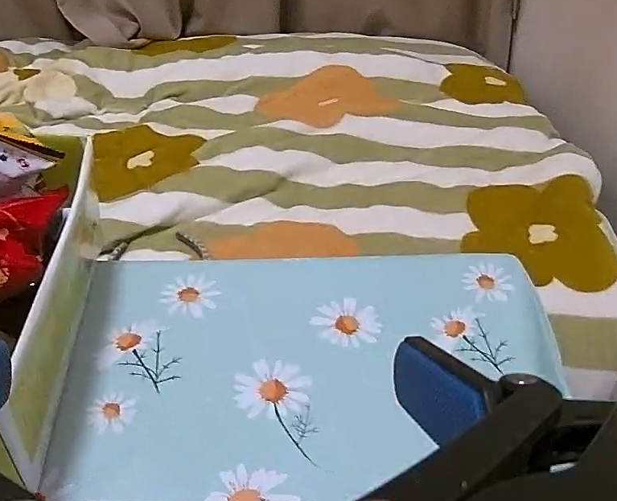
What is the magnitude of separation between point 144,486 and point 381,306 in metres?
0.266

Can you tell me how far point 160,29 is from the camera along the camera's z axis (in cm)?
144.8

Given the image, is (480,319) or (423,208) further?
(423,208)

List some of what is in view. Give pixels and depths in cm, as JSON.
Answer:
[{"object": "pale blue daisy-print lid", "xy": [310, 340], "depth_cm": 51.3}, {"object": "box", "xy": [60, 285], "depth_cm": 39.6}]

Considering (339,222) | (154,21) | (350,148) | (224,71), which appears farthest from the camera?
(154,21)

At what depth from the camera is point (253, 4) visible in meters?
1.500

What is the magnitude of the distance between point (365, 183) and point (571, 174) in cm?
37.6

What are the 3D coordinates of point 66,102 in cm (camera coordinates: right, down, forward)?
(-50.3, -31.0, 115.5)

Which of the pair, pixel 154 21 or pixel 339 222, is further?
pixel 154 21

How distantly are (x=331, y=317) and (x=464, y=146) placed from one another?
26.90 inches

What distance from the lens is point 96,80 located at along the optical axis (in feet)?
4.024

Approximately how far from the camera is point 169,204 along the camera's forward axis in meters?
0.914

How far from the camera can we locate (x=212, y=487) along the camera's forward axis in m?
0.404

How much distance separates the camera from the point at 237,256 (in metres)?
0.859

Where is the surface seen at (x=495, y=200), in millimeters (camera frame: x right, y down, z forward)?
(319, -79, 981)

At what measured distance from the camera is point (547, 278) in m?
0.844

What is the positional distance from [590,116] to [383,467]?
3.627ft

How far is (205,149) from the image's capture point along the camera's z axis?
3.402ft
